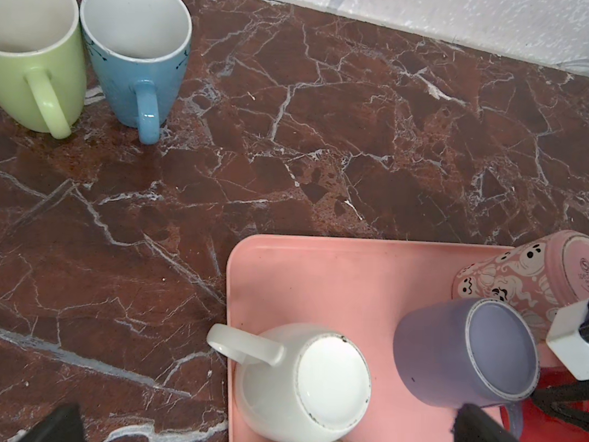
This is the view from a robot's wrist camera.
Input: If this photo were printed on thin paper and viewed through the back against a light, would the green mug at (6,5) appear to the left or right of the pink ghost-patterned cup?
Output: Right
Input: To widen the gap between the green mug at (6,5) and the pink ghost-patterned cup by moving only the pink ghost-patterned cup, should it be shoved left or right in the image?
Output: Right
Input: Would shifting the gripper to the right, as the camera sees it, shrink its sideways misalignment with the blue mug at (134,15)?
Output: No
